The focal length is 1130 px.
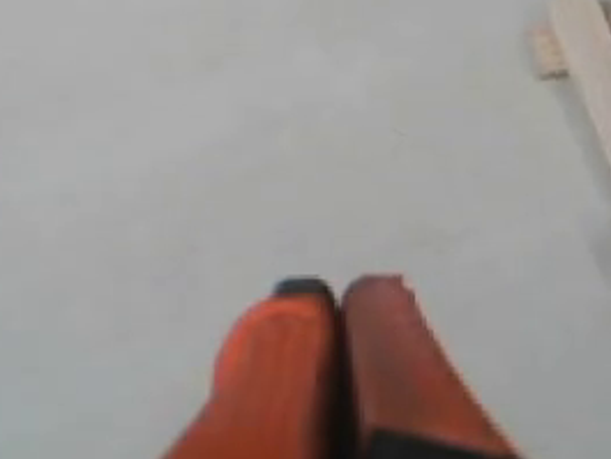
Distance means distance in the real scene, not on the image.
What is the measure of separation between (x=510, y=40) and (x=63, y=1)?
0.533 ft

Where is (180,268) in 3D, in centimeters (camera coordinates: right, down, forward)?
(-4.0, 1.2, 37.2)

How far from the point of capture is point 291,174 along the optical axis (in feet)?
1.257

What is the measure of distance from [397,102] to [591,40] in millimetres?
71

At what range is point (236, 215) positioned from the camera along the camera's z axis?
1.241 ft

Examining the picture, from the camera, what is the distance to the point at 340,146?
15.21 inches

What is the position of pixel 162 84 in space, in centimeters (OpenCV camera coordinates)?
(-5.0, -5.0, 39.5)

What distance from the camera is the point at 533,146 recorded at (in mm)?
386

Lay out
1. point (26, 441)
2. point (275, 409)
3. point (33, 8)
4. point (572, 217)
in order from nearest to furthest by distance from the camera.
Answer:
point (275, 409)
point (26, 441)
point (572, 217)
point (33, 8)

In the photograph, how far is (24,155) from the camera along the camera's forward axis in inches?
15.20

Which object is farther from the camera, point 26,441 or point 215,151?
point 215,151

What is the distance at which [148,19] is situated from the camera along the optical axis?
1.326ft

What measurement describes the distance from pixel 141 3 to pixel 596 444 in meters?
0.213

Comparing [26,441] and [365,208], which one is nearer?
[26,441]

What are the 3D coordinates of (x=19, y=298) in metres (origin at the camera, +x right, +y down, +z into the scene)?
(-0.090, 0.021, 0.369)

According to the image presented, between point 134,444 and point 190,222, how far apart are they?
2.77 inches

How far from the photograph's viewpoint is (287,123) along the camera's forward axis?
0.389 metres

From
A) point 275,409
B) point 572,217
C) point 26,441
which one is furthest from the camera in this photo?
point 572,217

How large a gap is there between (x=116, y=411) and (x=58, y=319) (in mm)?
35

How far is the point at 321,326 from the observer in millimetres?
105

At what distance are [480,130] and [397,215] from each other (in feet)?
0.141

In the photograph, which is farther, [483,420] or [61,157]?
[61,157]

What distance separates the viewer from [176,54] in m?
0.399
